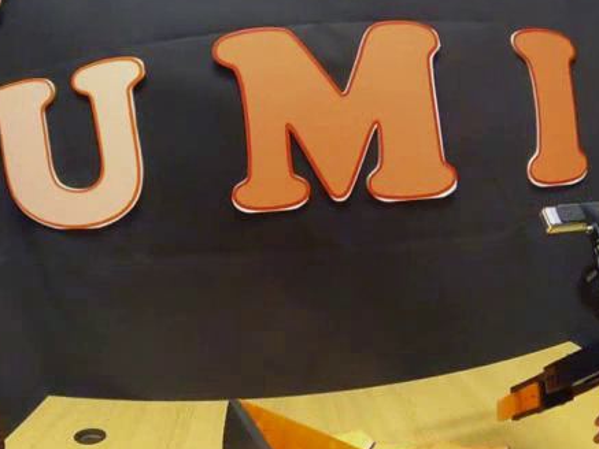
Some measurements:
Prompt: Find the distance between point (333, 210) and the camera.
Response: 27.4 inches.

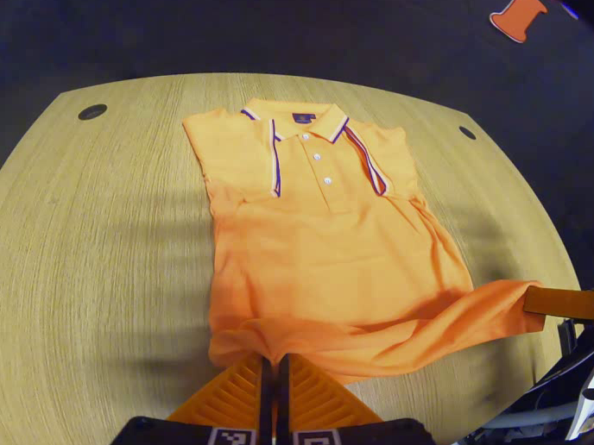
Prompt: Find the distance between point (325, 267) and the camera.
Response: 10.6 inches.

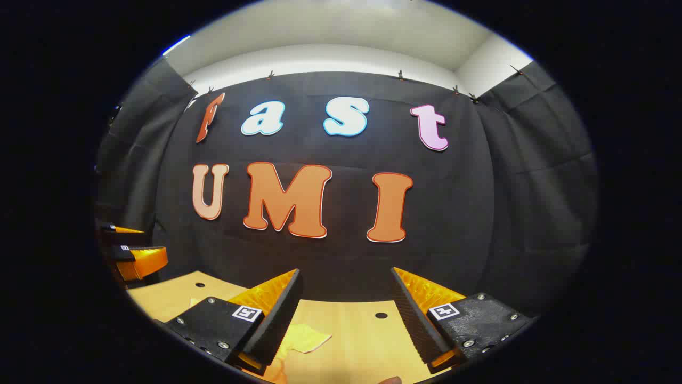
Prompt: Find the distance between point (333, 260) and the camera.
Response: 25.1 inches.

